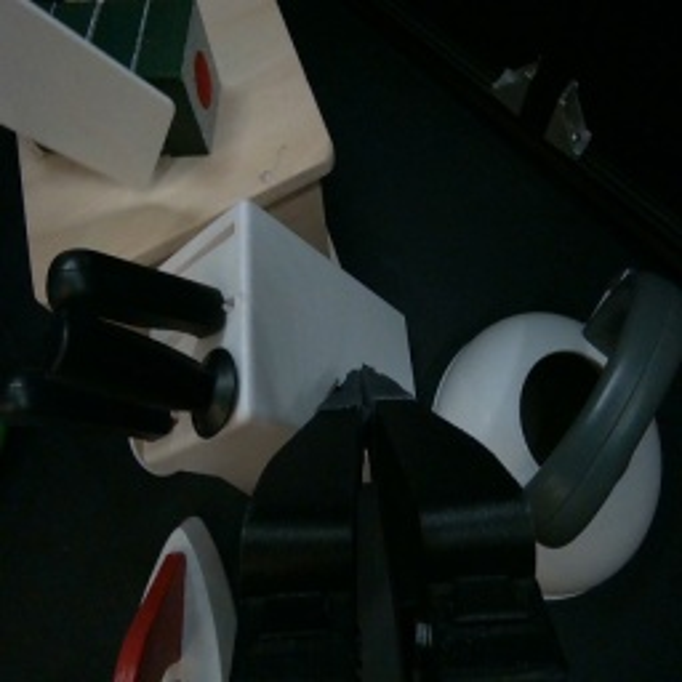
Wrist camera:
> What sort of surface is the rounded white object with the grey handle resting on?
It is resting on a dark, nearly black surface.
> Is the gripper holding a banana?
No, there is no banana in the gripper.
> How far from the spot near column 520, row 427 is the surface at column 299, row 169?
about 138 millimetres
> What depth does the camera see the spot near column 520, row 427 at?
about 196 millimetres
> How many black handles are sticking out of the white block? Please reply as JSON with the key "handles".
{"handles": 3}
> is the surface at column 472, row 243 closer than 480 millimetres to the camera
yes
